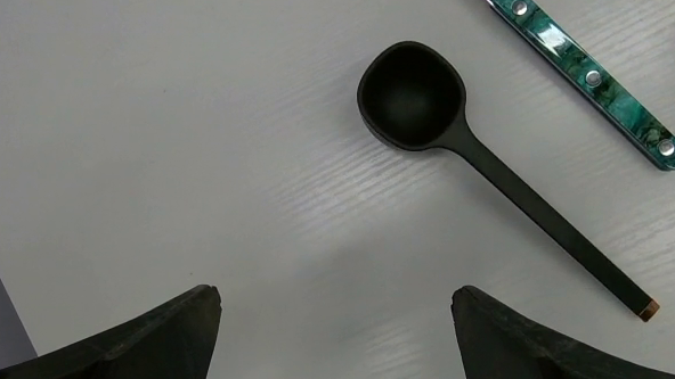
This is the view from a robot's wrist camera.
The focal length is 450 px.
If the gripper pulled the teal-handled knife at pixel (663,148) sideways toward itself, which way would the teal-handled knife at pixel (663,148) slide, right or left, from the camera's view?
left
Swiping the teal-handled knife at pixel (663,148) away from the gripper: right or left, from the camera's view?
right
